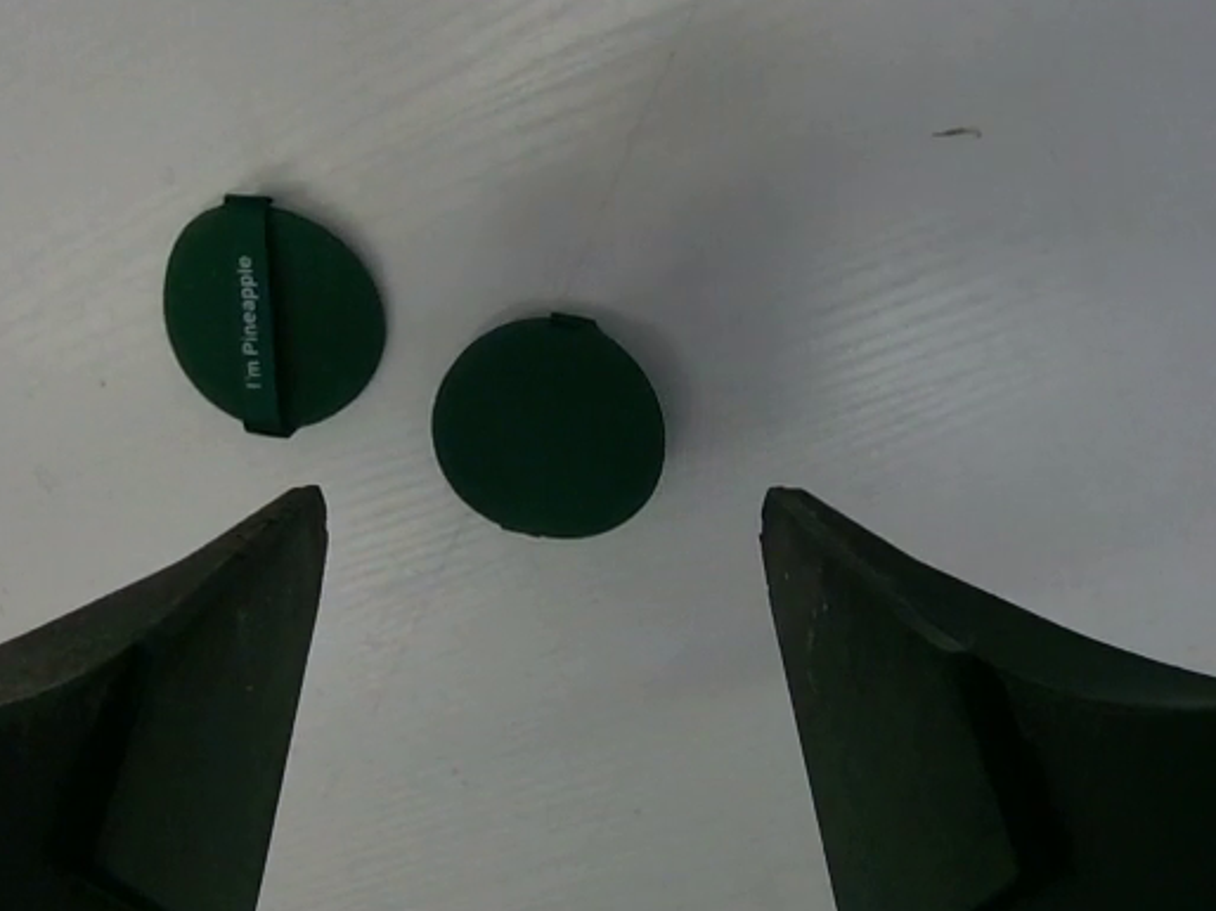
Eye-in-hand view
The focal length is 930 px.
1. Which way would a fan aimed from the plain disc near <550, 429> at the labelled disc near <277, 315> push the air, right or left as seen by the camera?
left
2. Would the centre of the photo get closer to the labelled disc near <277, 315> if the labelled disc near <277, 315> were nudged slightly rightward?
yes
